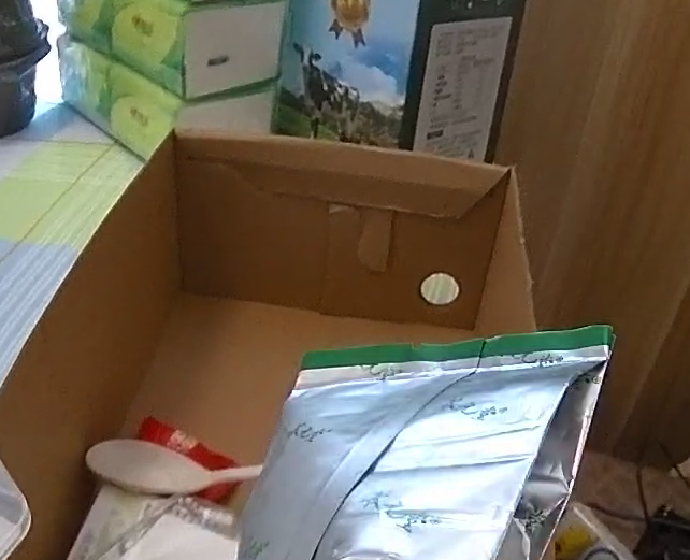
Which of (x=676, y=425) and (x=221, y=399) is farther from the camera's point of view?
(x=676, y=425)

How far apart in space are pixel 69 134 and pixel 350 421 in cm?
71.0

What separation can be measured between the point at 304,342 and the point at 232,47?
10.28 inches

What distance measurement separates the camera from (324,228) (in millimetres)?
520

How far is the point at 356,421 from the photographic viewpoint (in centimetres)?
14.0

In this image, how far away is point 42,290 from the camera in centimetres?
56.4

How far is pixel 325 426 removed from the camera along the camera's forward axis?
14.5 cm

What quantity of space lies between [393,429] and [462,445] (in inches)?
0.61

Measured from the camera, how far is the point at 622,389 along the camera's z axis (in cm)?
97.9

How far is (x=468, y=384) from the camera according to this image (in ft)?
0.455

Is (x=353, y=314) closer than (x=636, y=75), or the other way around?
(x=353, y=314)

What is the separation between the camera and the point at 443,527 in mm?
105

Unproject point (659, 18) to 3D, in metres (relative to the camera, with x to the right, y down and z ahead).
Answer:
(0.299, -0.269, 0.720)

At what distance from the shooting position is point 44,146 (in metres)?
0.747

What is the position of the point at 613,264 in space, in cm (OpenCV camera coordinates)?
(30.2, -2.6, 88.4)

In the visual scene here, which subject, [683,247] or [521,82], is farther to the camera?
[683,247]

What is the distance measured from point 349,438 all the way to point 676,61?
73.5 centimetres

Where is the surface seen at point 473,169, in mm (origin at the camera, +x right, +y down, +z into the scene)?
(77, -69, 484)

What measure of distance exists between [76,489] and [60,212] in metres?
0.336

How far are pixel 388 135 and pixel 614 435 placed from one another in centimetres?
57.7

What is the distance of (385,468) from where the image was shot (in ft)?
0.397

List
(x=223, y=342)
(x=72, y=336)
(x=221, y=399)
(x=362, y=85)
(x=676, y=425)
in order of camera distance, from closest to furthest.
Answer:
(x=72, y=336) < (x=221, y=399) < (x=223, y=342) < (x=362, y=85) < (x=676, y=425)

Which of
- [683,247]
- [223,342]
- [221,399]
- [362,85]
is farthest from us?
[683,247]
